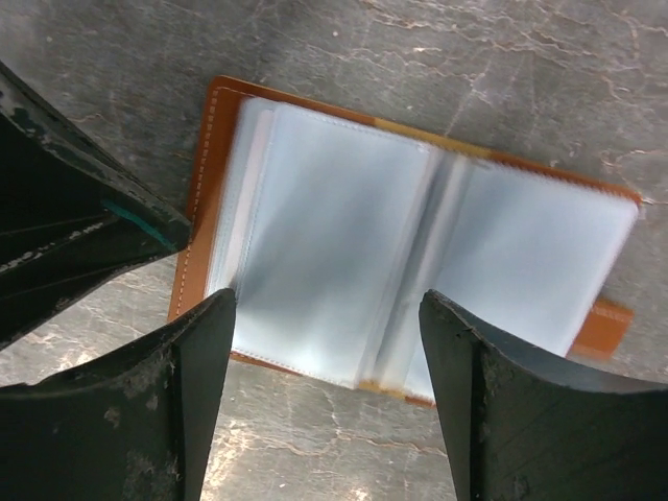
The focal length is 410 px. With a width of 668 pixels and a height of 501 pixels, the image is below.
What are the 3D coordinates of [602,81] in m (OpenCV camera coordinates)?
(0.097, -0.061, 0.146)

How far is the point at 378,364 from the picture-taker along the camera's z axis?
166 mm

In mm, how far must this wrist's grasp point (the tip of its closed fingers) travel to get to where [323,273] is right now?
10

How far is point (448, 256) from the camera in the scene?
15.1 centimetres

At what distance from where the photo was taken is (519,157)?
0.497 feet

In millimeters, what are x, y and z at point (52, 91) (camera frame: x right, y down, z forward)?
(-97, -56, 141)

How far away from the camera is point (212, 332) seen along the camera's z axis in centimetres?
11.9

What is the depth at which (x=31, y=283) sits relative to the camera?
0.347 ft

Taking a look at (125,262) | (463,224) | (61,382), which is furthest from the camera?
(463,224)

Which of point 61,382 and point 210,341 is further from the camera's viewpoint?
point 210,341

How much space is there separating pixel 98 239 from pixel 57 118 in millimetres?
33

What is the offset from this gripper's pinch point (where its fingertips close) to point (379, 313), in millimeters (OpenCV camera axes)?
(20, 6, 8)

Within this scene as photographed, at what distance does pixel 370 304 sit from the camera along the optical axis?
6.16 inches

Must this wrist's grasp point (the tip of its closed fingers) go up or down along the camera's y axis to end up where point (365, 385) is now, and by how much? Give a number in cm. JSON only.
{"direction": "down", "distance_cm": 3.9}

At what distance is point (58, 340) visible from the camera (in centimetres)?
16.4

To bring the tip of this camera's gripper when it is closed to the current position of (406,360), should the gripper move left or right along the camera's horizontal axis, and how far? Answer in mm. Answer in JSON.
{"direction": "right", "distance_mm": 32}

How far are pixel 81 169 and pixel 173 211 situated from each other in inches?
1.61

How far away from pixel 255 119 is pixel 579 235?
0.408 ft

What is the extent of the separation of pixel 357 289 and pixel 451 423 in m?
0.058

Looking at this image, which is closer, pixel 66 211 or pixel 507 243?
pixel 66 211

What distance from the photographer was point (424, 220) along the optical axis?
0.485 ft

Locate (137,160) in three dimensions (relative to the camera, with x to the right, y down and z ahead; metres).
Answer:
(-0.071, -0.033, 0.147)

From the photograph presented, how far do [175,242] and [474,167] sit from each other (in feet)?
0.352

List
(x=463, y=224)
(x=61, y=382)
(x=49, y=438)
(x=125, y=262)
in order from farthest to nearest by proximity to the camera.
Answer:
(x=463, y=224) > (x=125, y=262) > (x=61, y=382) > (x=49, y=438)

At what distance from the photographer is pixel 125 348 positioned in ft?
0.309

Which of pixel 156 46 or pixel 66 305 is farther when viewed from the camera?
pixel 156 46

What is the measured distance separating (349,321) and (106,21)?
0.135 meters
